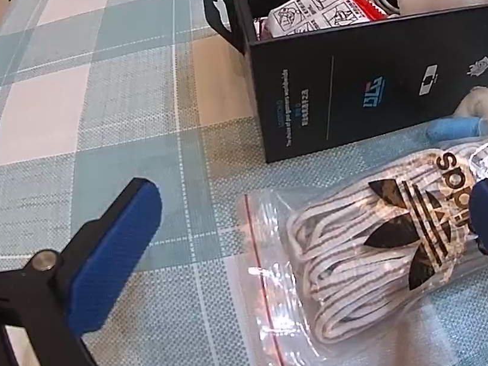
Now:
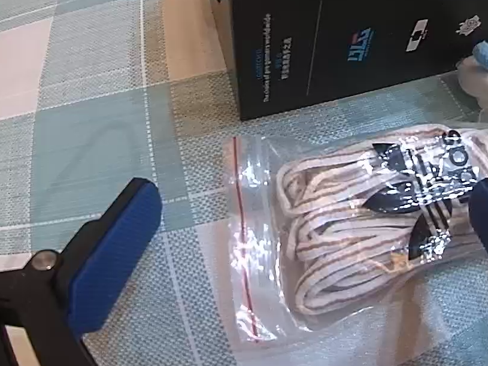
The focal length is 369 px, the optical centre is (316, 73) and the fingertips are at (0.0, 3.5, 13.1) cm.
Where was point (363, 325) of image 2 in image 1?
[373, 349]
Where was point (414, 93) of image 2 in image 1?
[428, 133]
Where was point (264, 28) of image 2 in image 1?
[283, 82]
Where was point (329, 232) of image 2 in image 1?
[336, 273]
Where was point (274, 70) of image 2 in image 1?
[294, 118]
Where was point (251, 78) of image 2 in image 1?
[274, 125]
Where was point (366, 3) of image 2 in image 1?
[377, 54]
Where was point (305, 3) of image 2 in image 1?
[318, 59]
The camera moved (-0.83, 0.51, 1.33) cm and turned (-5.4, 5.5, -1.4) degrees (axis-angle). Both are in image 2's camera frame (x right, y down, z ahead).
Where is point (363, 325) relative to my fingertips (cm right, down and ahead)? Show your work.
Match in image 1: (373, 349)
Lens distortion: too large to triangulate
Estimated depth ≈ 10.9 cm
Right of the camera ≈ 1.7 cm
Down from the camera ≈ 9.0 cm
From the fingertips = (right, down, depth) - fingertips = (1.7, 9.0, 10.9) - (0.0, 3.5, 13.1) = (1.7, 5.5, -2.2) cm
Is that point where the fingertips would close? no
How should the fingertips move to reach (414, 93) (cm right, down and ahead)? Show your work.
Match in image 1: (428, 133)
Lens distortion: too large to triangulate
Estimated depth ≈ 18.3 cm
Right of the camera = (x - centre x) * depth / focal length = (414 - 316) * 18.3 / 369 = 4.9 cm
Down from the camera = (y - centre y) * depth / focal length = (93 - 73) * 18.3 / 369 = 1.0 cm
From the fingertips = (right, down, depth) - fingertips = (4.9, 1.0, 18.3) - (0.0, 3.5, 13.1) = (4.9, -2.5, 5.2) cm
Is that point where the fingertips would close? no
